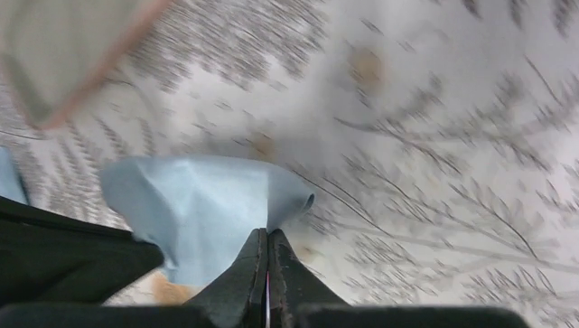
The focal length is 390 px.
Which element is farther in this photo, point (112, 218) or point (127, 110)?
point (112, 218)

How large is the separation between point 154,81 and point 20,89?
5.36 inches

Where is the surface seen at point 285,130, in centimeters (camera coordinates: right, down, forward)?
(-0.2, -1.5, 18.2)

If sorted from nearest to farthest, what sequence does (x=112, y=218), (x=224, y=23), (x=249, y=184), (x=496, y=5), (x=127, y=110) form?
(x=496, y=5)
(x=249, y=184)
(x=224, y=23)
(x=127, y=110)
(x=112, y=218)

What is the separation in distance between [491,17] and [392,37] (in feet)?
0.107

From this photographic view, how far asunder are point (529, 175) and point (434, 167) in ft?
0.104

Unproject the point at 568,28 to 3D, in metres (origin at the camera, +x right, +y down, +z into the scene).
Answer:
(0.086, -0.042, 0.126)

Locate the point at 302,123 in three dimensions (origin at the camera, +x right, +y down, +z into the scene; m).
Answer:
(0.005, -0.018, 0.177)

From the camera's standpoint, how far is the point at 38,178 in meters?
0.297

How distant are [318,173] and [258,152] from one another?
0.032 m

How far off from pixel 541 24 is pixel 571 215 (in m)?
0.064

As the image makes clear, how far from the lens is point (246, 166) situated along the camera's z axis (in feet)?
0.509

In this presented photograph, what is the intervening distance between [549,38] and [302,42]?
87mm

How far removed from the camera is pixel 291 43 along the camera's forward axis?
17.1cm

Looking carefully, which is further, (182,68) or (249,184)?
(182,68)

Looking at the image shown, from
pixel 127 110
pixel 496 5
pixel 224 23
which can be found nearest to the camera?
pixel 496 5

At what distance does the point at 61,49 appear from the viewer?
0.245 metres

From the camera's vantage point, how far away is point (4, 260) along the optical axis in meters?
0.140

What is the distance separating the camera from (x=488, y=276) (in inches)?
6.07

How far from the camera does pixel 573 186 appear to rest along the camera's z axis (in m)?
0.135

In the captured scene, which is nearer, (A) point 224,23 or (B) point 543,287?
(B) point 543,287

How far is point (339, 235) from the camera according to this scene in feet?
0.595

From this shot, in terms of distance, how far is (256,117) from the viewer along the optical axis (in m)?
0.188
